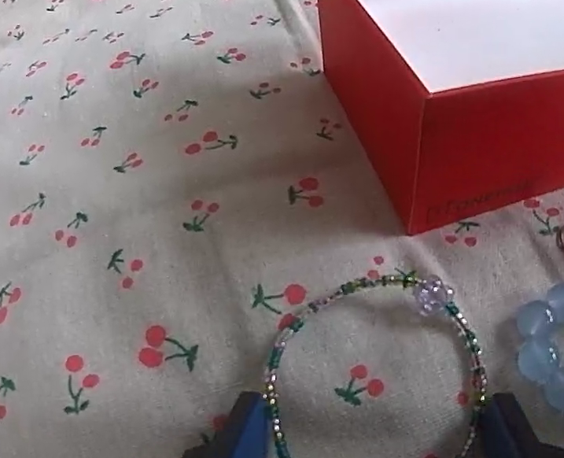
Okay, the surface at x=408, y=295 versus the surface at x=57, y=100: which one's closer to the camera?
The surface at x=408, y=295.
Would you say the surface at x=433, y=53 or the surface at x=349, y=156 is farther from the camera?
The surface at x=349, y=156.
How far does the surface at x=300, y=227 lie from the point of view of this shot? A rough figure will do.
148 mm.
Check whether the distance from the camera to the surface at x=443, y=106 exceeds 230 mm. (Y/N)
N.
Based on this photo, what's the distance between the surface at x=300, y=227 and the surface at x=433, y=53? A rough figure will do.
70 mm.
